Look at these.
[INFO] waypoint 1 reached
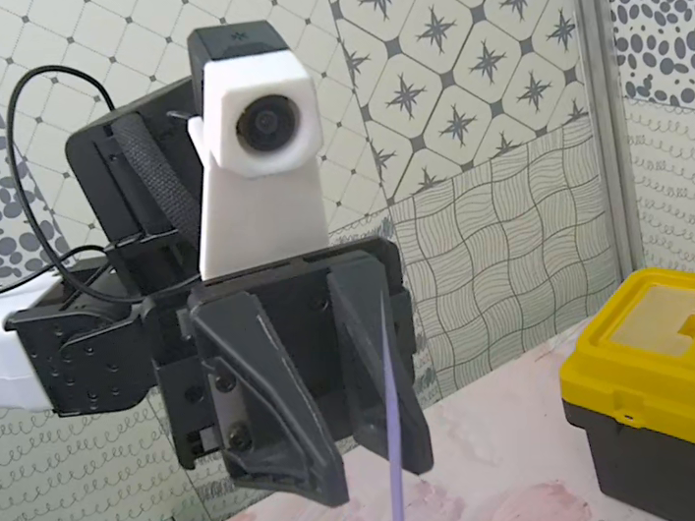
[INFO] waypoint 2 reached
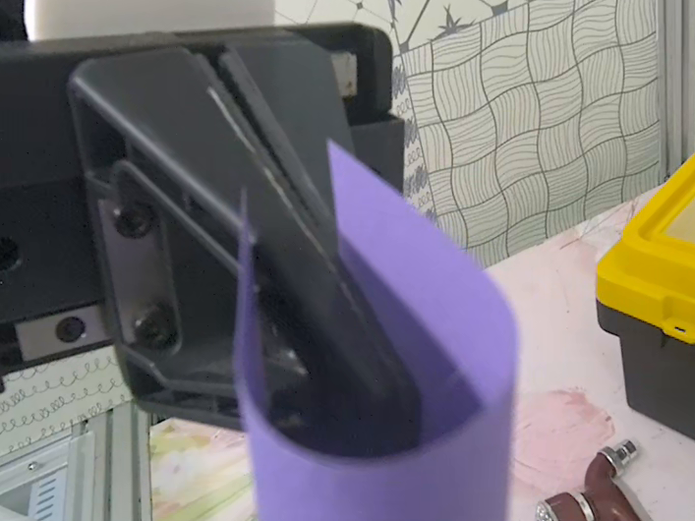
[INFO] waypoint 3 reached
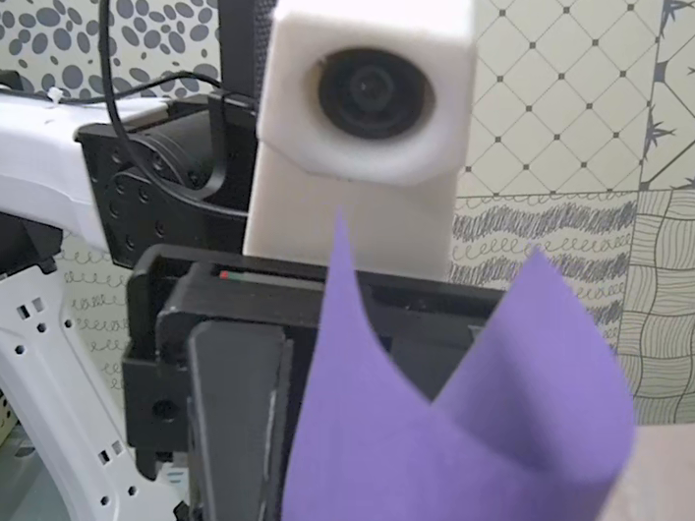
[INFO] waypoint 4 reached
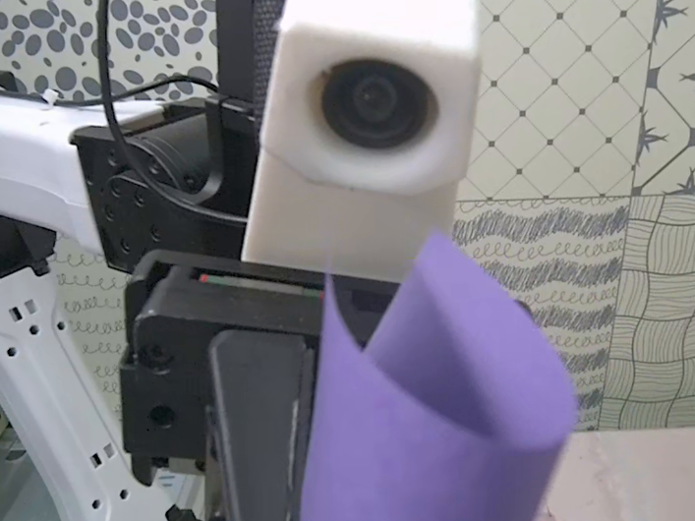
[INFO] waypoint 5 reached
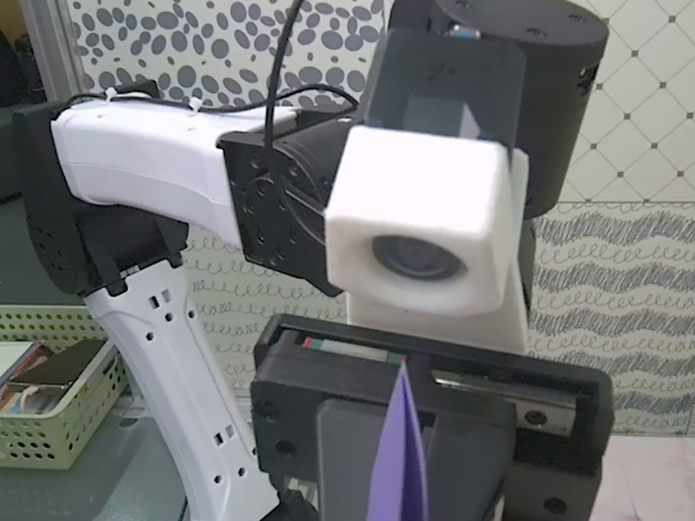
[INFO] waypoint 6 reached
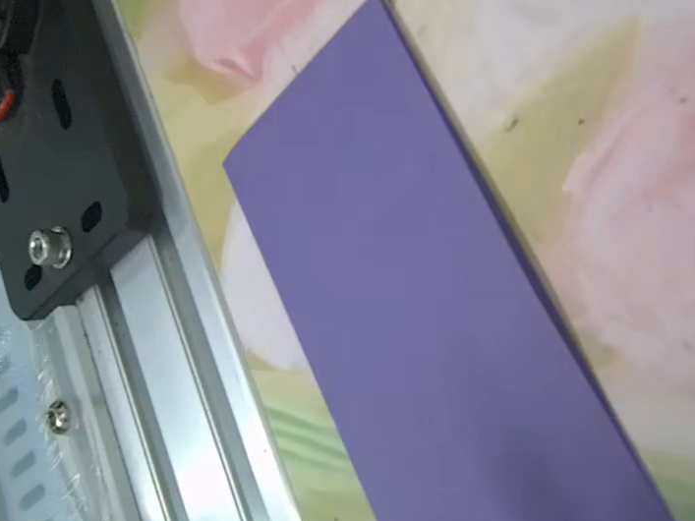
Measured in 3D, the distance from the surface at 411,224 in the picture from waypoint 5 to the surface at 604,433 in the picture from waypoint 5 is 9 cm.
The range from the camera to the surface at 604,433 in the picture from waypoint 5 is 17 cm.
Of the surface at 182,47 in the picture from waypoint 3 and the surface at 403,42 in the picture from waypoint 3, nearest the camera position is the surface at 403,42 in the picture from waypoint 3.
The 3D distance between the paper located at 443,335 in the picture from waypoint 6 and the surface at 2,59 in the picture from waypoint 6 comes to 17 cm.
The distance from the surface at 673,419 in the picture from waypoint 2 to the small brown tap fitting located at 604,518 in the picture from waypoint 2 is 11 cm.
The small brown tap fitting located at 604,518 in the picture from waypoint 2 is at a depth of 50 cm.
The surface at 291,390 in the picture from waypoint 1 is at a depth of 20 cm.
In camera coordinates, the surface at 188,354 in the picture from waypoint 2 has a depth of 13 cm.
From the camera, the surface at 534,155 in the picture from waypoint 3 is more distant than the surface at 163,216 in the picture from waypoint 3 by 40 cm.
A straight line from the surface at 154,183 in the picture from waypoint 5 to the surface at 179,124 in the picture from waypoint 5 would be 4 cm long.
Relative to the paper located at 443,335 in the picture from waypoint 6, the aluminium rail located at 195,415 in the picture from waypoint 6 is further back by 5 cm.
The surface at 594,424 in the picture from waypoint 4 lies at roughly 81 cm from the camera.
